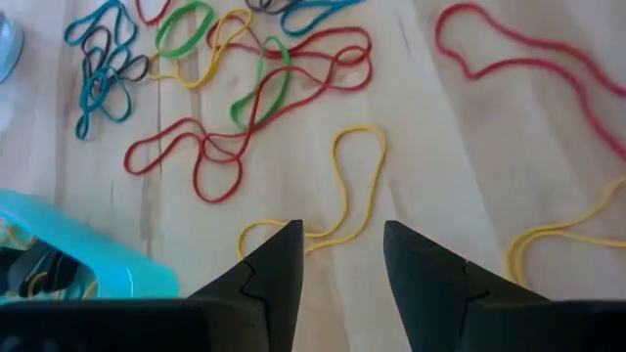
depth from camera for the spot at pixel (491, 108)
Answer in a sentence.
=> By my estimate, the spot at pixel (491, 108) is 18 centimetres from the camera.
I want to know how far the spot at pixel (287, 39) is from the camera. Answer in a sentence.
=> Relative to the camera, the spot at pixel (287, 39) sits at a depth of 24 centimetres.
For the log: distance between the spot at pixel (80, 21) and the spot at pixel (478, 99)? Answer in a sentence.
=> The spot at pixel (80, 21) and the spot at pixel (478, 99) are 42 centimetres apart.
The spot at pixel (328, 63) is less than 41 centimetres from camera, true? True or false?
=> true
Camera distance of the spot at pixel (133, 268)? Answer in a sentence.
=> The distance from the camera to the spot at pixel (133, 268) is 20 centimetres.
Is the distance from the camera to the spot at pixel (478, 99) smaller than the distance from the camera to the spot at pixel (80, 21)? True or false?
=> true
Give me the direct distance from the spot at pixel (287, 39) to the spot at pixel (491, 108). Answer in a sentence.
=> A straight line from the spot at pixel (287, 39) to the spot at pixel (491, 108) would be 15 centimetres long.
